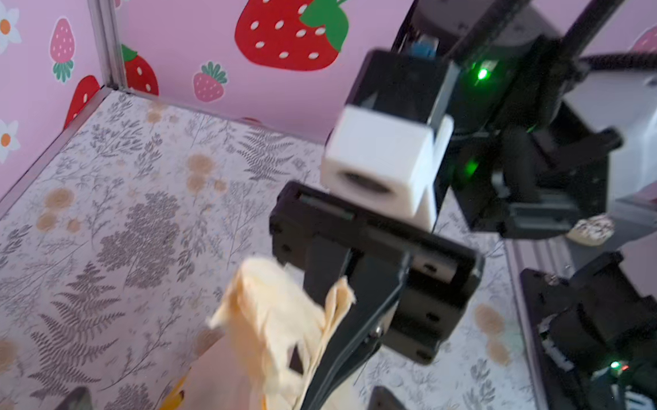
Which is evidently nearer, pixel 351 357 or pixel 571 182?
pixel 351 357

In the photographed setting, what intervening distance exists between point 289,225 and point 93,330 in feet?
1.14

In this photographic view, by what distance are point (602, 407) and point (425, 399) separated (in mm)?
190

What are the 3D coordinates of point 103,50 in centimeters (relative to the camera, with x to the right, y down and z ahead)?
(-43.0, -27.8, 64.8)

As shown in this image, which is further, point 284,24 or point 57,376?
point 284,24

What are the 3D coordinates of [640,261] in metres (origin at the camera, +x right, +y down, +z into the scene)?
(0.279, 0.047, 0.448)

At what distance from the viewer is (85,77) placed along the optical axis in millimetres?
619

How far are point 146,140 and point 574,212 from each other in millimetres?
568

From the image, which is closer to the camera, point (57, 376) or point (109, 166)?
point (57, 376)

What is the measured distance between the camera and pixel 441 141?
0.14 meters

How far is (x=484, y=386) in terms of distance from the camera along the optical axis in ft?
1.67

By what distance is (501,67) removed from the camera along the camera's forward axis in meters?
0.21

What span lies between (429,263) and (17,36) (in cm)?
59.4

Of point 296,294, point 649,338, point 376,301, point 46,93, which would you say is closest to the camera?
point 296,294

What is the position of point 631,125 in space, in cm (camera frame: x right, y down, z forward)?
(16.5, -4.3, 26.7)

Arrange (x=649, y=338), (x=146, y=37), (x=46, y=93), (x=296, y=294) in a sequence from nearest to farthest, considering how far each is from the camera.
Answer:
(x=296, y=294) → (x=649, y=338) → (x=46, y=93) → (x=146, y=37)

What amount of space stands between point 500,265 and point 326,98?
14.25 inches

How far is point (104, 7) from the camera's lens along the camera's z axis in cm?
59.6

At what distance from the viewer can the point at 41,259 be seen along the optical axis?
0.43 meters

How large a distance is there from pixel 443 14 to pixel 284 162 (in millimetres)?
459

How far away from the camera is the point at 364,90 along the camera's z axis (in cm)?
13.6

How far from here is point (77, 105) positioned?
2.012ft

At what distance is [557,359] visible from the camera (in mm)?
541
